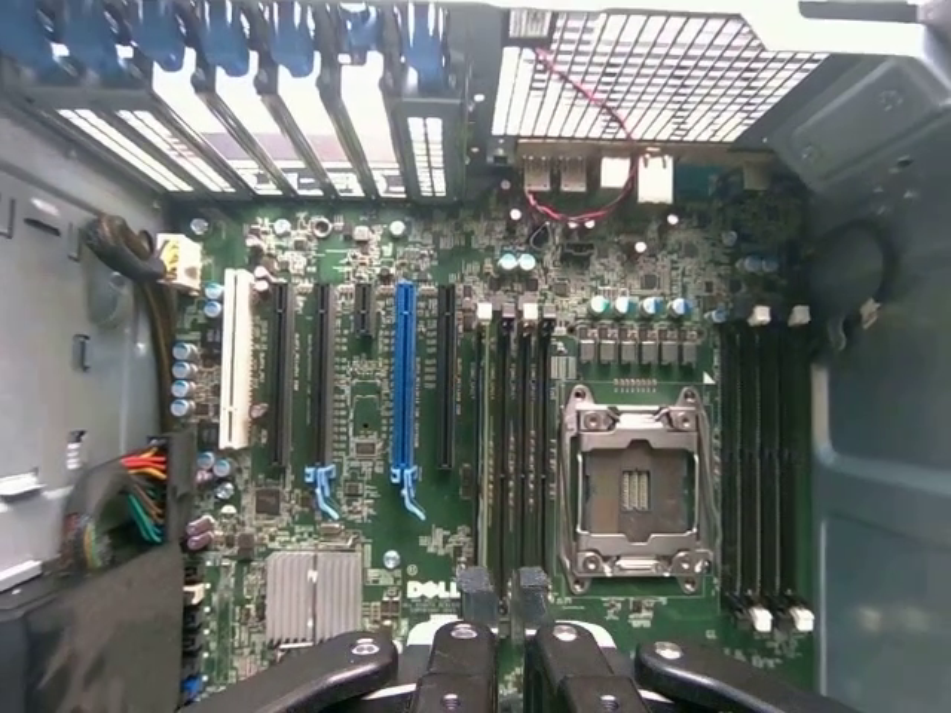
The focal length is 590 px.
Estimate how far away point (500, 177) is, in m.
0.295
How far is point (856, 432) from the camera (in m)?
0.271
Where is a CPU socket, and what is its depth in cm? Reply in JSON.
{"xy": [633, 484], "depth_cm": 29.3}
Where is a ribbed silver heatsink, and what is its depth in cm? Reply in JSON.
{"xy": [314, 594], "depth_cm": 28.1}
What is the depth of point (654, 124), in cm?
25.0
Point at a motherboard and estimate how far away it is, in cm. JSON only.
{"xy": [370, 222], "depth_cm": 29.9}
